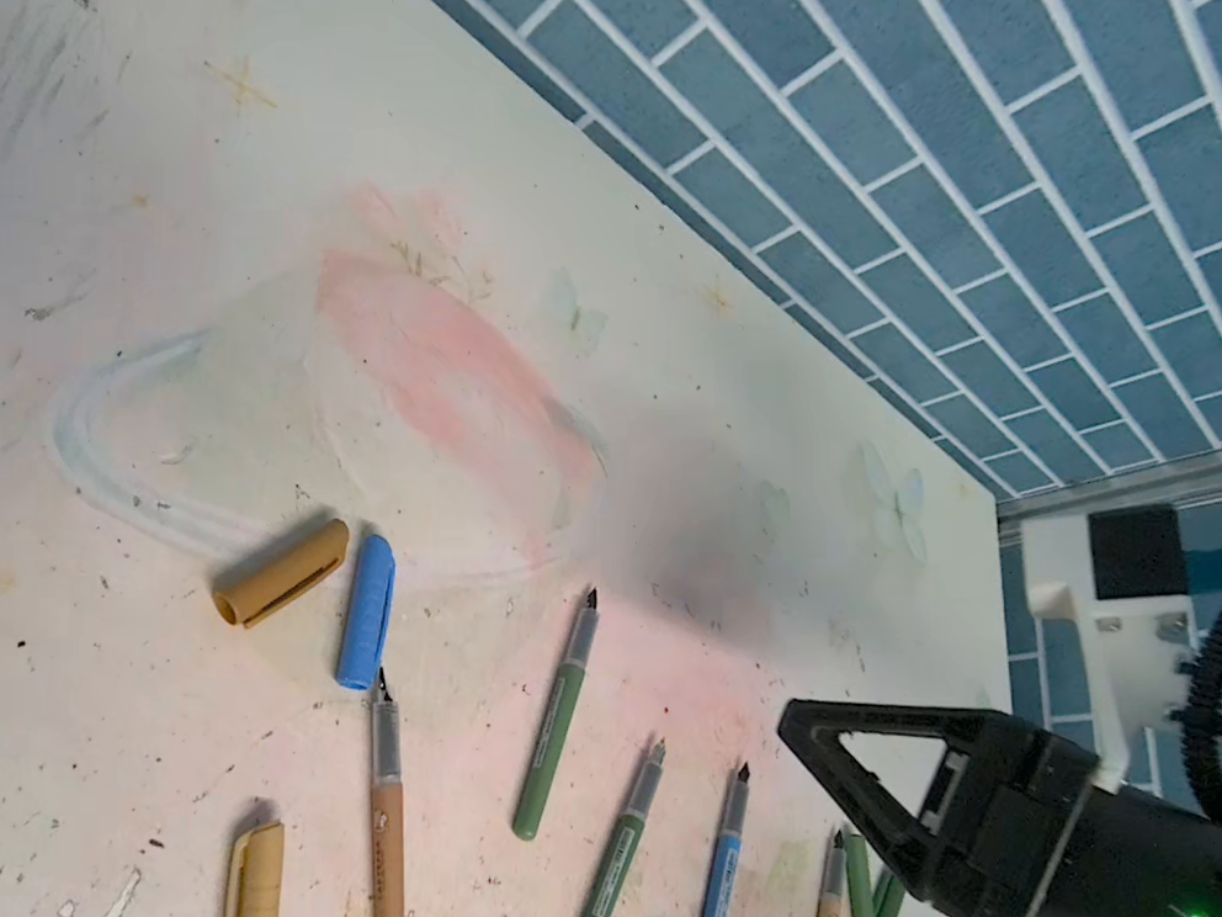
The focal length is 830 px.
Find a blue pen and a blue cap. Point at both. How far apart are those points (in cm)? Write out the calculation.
Blue pen: pixel (736, 804), depth ≈ 46.1 cm
Blue cap: pixel (373, 573), depth ≈ 33.0 cm
Difference across the image ≈ 21.5 cm
Depth difference = 46.1 - 33.0 = 13.1 cm
Straight-line distance = √(difference across the image² + depth difference²) = √(21.5² + 13.1²) = 25.2 cm
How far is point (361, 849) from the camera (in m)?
0.315
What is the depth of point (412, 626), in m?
0.347
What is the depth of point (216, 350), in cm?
31.1
